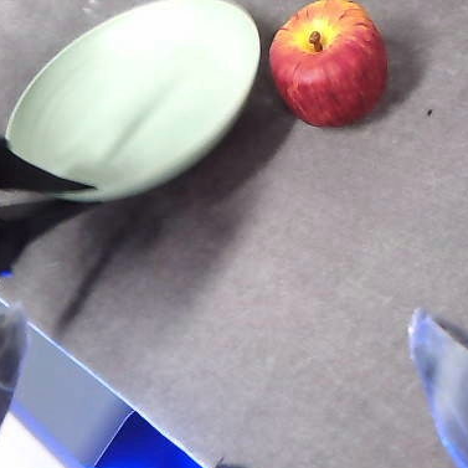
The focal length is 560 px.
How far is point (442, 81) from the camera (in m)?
0.361
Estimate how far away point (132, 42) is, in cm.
44.1
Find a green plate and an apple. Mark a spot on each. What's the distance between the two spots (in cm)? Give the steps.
Green plate: pixel (132, 103), depth ≈ 42.4 cm
Apple: pixel (328, 54), depth ≈ 32.0 cm
Offset in the image plane ≈ 12.9 cm
Depth offset = 42.4 − 32.0 = 10.4 cm
Distance = √(offset in the image plane² + depth offset²) = √(12.9² + 10.4²) = 16.6 cm
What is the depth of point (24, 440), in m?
0.369
